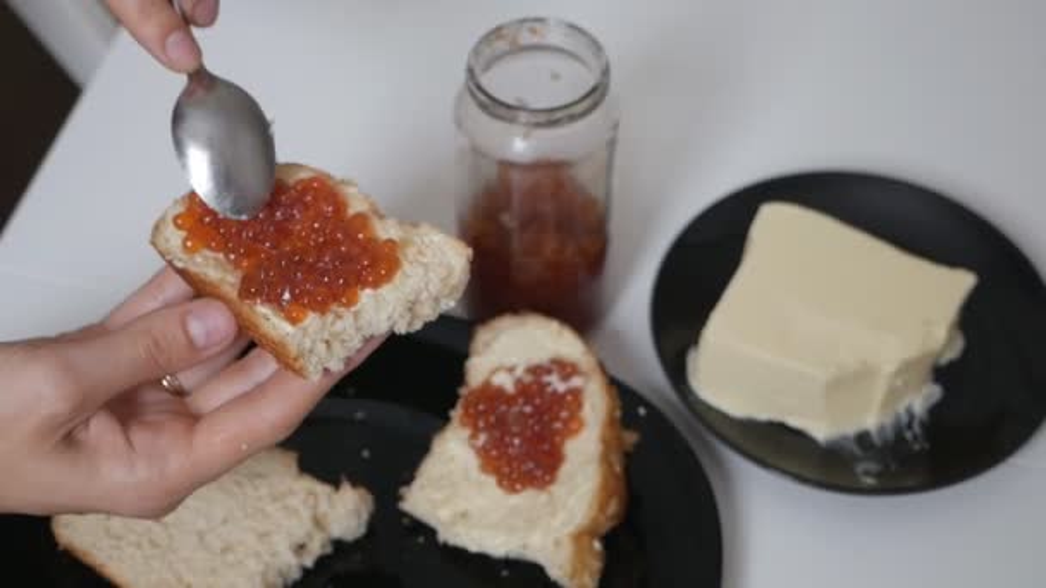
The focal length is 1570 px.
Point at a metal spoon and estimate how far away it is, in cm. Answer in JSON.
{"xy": [224, 145], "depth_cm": 49.7}
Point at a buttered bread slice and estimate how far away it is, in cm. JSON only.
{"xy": [313, 267], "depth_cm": 48.9}
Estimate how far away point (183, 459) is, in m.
0.487
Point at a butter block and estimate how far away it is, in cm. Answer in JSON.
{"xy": [824, 327], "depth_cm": 54.8}
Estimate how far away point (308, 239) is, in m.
0.498
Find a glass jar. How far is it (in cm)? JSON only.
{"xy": [537, 171], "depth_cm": 54.8}
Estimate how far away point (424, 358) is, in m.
0.575
